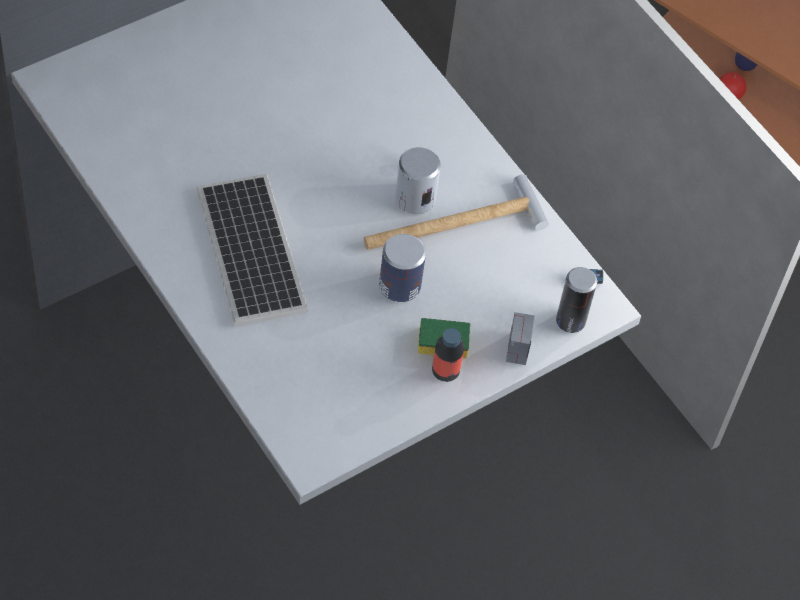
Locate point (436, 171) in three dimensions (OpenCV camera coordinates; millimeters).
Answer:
(64, -226, 3442)

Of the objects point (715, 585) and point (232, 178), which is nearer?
point (232, 178)

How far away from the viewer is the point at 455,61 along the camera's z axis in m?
4.48

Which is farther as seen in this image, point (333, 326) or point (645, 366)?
point (645, 366)

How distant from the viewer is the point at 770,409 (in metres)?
4.28

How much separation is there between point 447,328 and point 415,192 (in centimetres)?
26.8

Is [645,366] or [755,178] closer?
[755,178]

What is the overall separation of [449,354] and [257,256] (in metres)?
0.41

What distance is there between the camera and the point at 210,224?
3.46 m

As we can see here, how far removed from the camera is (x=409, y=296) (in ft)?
11.15

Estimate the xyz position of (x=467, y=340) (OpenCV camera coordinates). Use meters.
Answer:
(0.115, 0.069, 3.342)

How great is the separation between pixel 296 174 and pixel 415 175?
0.25m

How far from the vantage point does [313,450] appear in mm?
3237

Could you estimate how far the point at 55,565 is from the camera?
3951mm

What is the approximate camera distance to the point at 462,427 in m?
4.20

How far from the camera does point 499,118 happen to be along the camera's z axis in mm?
4408

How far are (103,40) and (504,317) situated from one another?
0.95 metres
